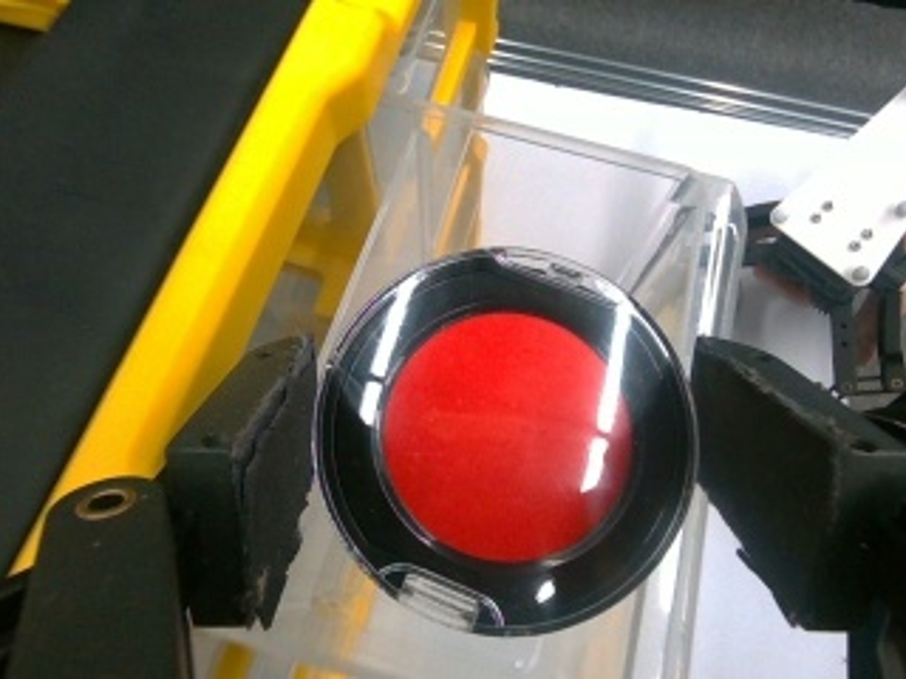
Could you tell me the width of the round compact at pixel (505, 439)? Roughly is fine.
0.05 m.
